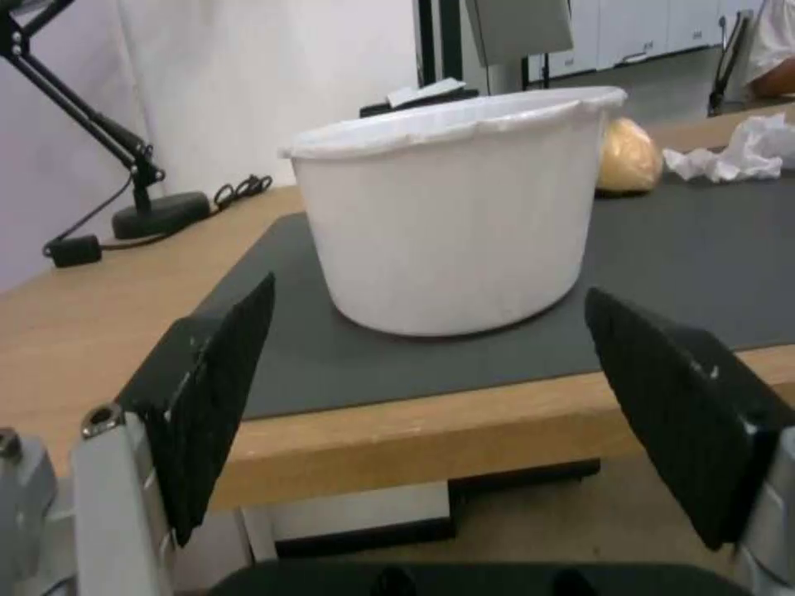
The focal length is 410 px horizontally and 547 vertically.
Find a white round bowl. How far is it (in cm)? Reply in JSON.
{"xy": [452, 206], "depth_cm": 21.1}
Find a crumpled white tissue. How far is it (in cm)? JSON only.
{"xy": [738, 150], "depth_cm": 41.3}
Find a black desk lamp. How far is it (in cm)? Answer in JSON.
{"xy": [144, 172], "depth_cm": 62.4}
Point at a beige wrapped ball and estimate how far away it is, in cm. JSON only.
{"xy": [628, 156], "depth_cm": 40.1}
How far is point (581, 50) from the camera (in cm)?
263.3
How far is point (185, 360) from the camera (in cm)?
8.8
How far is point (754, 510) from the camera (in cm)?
7.2
